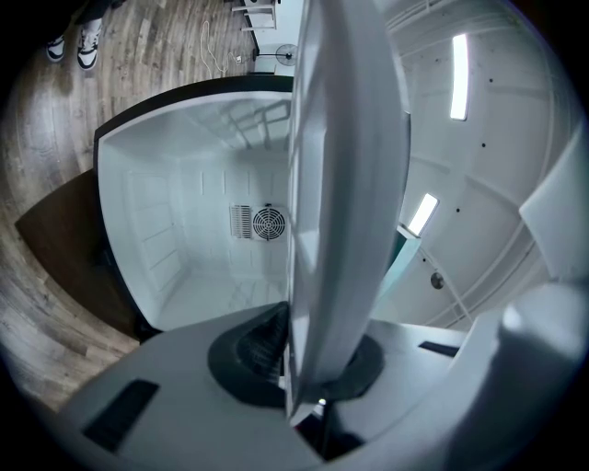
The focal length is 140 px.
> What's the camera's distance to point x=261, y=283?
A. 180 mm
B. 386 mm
B.
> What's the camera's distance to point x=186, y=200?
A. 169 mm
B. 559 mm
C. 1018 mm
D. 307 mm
D.
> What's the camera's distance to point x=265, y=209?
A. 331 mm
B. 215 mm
A.
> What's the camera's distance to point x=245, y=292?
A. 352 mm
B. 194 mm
A.
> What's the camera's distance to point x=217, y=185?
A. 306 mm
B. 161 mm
A.
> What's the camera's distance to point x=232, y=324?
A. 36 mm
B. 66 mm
B.
